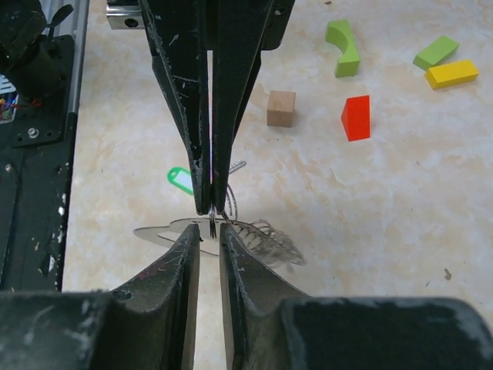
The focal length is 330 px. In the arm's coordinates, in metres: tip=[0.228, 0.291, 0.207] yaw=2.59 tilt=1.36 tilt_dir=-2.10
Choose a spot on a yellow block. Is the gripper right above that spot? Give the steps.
Yellow block: at (453, 73)
Where the gripper would land: (210, 233)
Gap right in the image ≈ 0.270 m
Gap up in the image ≈ 0.253 m
Image right, in the arm's axes = (cos(yaw), sin(yaw)) = (cos(2.59), sin(2.59)) = (-0.852, 0.524)
Image up, in the arm's axes = (-sin(yaw), cos(yaw)) = (-0.524, -0.852)
Move = gap right × image right + gap up × image up = 0.270 × (-0.852, 0.524) + 0.253 × (-0.524, -0.852) = (-0.363, -0.074) m
New position = tip + move = (0.228, 0.291) + (-0.363, -0.074) = (-0.135, 0.217) m
Length of the move = √((-0.363)² + (-0.074)²) = 0.370 m
Lined up (within 0.02 m)? 0.370 ≥ 0.02, so no
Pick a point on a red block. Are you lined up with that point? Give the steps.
Red block: at (356, 116)
Where the gripper would land: (210, 233)
Gap right in the image ≈ 0.144 m
Gap up in the image ≈ 0.195 m
Image right, in the arm's axes = (cos(yaw), sin(yaw)) = (cos(2.59), sin(2.59)) = (-0.852, 0.524)
Image up, in the arm's axes = (-sin(yaw), cos(yaw)) = (-0.524, -0.852)
Move = gap right × image right + gap up × image up = 0.144 × (-0.852, 0.524) + 0.195 × (-0.524, -0.852) = (-0.225, -0.091) m
New position = tip + move = (0.228, 0.291) + (-0.225, -0.091) = (0.003, 0.200) m
Length of the move = √((-0.225)² + (-0.091)²) = 0.243 m
Lined up (within 0.02 m)? 0.243 ≥ 0.02, so no
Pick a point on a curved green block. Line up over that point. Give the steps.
Curved green block: at (340, 38)
Where the gripper would land: (210, 233)
Gap right in the image ≈ 0.148 m
Gap up in the image ≈ 0.324 m
Image right, in the arm's axes = (cos(yaw), sin(yaw)) = (cos(2.59), sin(2.59)) = (-0.852, 0.524)
Image up, in the arm's axes = (-sin(yaw), cos(yaw)) = (-0.524, -0.852)
Move = gap right × image right + gap up × image up = 0.148 × (-0.852, 0.524) + 0.324 × (-0.524, -0.852) = (-0.296, -0.198) m
New position = tip + move = (0.228, 0.291) + (-0.296, -0.198) = (-0.068, 0.093) m
Length of the move = √((-0.296)² + (-0.198)²) = 0.356 m
Lined up already (within 0.02 m)? 0.356 ≥ 0.02, so no
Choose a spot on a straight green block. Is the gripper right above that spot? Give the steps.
Straight green block: at (442, 48)
Where the gripper would land: (210, 233)
Gap right in the image ≈ 0.269 m
Gap up in the image ≈ 0.294 m
Image right, in the arm's axes = (cos(yaw), sin(yaw)) = (cos(2.59), sin(2.59)) = (-0.852, 0.524)
Image up, in the arm's axes = (-sin(yaw), cos(yaw)) = (-0.524, -0.852)
Move = gap right × image right + gap up × image up = 0.269 × (-0.852, 0.524) + 0.294 × (-0.524, -0.852) = (-0.383, -0.110) m
New position = tip + move = (0.228, 0.291) + (-0.383, -0.110) = (-0.155, 0.181) m
Length of the move = √((-0.383)² + (-0.110)²) = 0.398 m
Lined up (within 0.02 m)? 0.398 ≥ 0.02, so no
